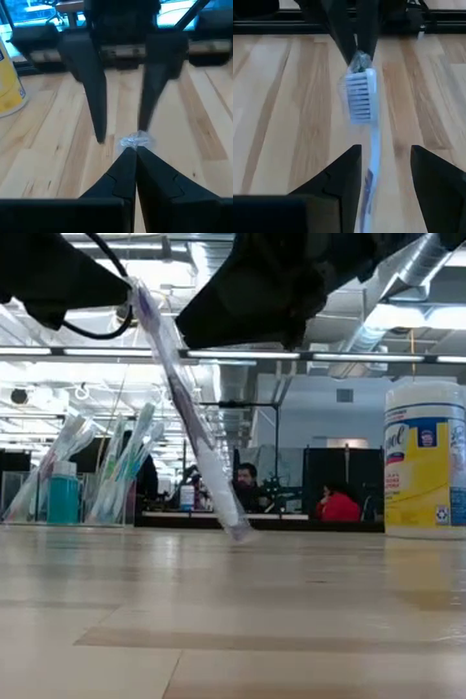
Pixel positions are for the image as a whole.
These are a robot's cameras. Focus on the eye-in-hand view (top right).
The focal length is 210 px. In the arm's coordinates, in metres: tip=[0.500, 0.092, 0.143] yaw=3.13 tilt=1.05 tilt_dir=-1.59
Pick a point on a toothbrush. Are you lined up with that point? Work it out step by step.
Toothbrush: pixel (363, 103)
Spot straight below the gripper: (374, 224)
Offset right in the image ≈ -0.013 m
Offset up in the image ≈ 0.017 m
Image right, in the arm's axes = (cos(yaw), sin(yaw)) = (cos(3.13), sin(3.13)) = (-1.000, 0.012)
Image up, in the arm's axes = (-sin(yaw), cos(yaw)) = (-0.012, -1.000)
Move = offset right · image right + offset up · image up = -0.013 · (-1.000, 0.012) + 0.017 · (-0.012, -1.000) = (0.013, -0.017) m
Goal = tip + move = (0.500, 0.092) + (0.013, -0.017) = (0.513, 0.075) m
Length of the move = √(0.013² + (-0.017)²) = 0.021 m
Lined up (within 0.02 m)? 0.021 ≥ 0.02, so no
